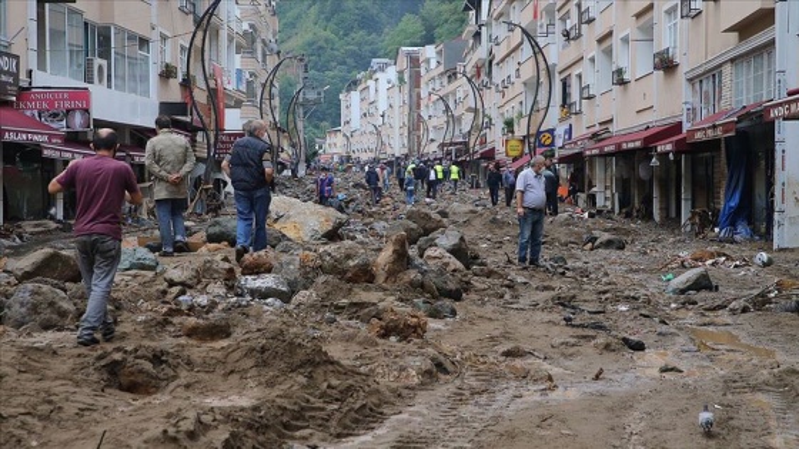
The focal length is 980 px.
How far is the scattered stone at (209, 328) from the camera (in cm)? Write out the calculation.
Edges: (181, 330), (231, 328)
True span ~ 38.0 cm
Apparent span = sqrt((231 - 181)**2 + (330 - 328)**2) = 50 px
Depth = focal length * true span / apparent span = 980 * 38.0 / 50 = 744.8 cm
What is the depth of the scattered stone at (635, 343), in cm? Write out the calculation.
Edges: (621, 341), (646, 347)
True span ~ 22.0 cm
Apparent span = sqrt((646 - 621)**2 + (347 - 341)**2) = 26 px
Depth = focal length * true span / apparent span = 980 * 22.0 / 26 = 829.2 cm
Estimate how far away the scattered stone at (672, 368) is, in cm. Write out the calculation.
Edges: (658, 370), (683, 370)
True span ~ 18.9 cm
Apparent span = 683 - 658 = 25 px
Depth = focal length * true span / apparent span = 980 * 18.9 / 25 = 740.9 cm
